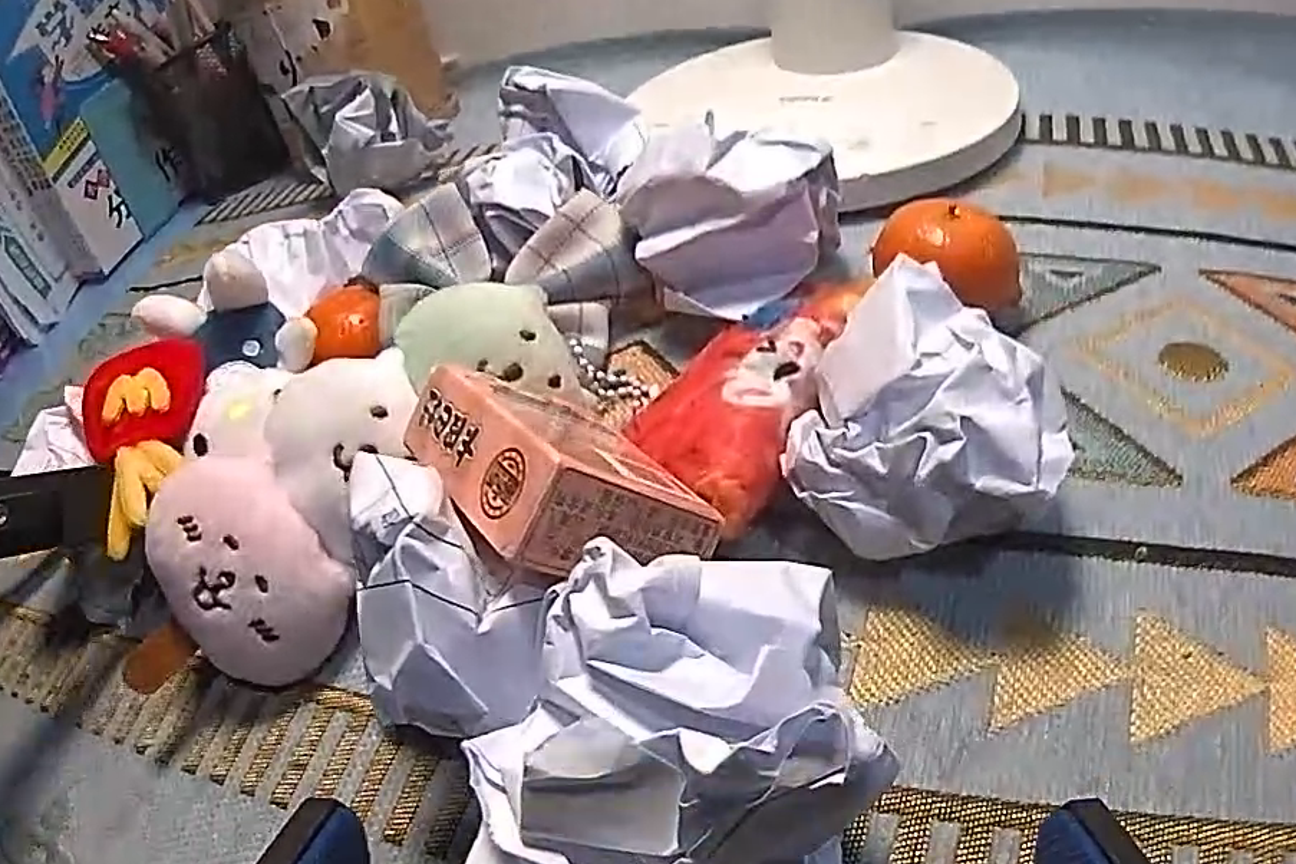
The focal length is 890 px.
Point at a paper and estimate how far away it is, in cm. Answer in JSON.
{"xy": [935, 437], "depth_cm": 14.6}
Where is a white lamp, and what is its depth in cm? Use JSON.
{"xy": [917, 112], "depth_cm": 27.4}
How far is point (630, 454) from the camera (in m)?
0.17
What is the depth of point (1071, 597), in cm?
16.4
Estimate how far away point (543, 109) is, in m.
0.27
